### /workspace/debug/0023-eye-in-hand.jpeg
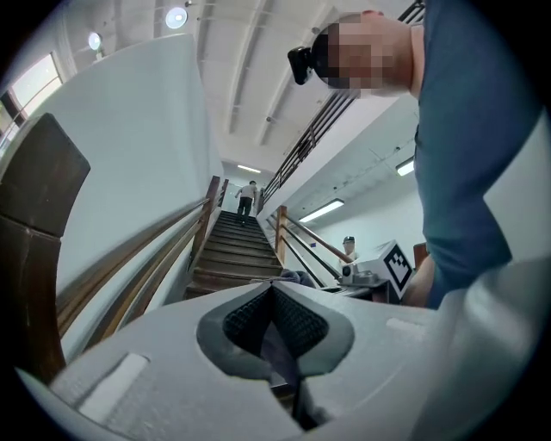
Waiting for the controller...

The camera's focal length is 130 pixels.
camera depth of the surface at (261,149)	5.11 metres
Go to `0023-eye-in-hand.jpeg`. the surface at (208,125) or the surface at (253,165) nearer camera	The surface at (208,125)
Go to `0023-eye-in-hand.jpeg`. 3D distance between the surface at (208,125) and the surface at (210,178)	1.09 metres
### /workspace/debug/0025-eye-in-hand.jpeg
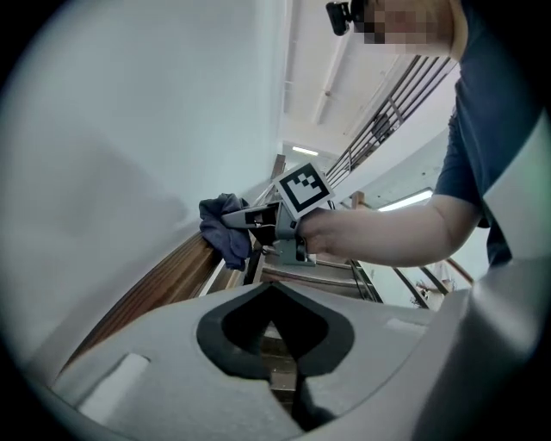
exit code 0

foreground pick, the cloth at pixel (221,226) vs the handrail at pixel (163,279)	The handrail
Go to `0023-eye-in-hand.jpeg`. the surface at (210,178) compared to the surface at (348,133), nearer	The surface at (348,133)
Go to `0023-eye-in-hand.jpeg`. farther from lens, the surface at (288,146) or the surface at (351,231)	The surface at (288,146)
